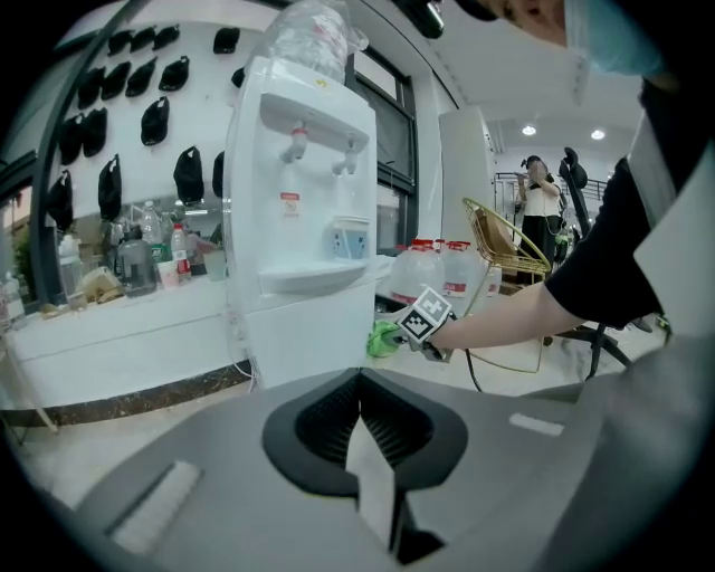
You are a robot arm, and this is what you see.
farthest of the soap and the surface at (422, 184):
soap not visible
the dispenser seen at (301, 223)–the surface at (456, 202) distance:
1.526 meters
